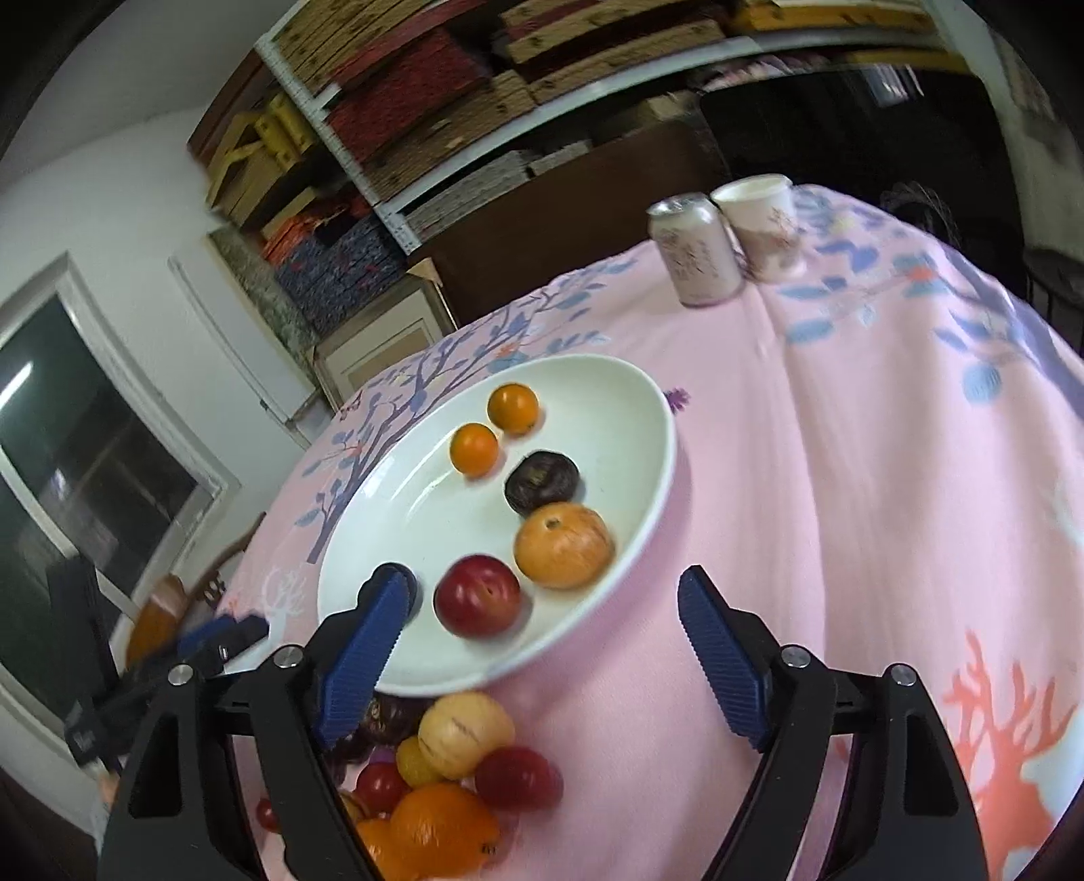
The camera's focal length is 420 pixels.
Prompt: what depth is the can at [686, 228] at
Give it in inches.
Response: 11.0

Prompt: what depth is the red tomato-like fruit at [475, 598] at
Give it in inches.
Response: 6.8

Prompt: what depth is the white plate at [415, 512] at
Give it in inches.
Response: 12.4

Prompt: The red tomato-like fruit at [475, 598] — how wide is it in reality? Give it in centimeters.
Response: 3.7

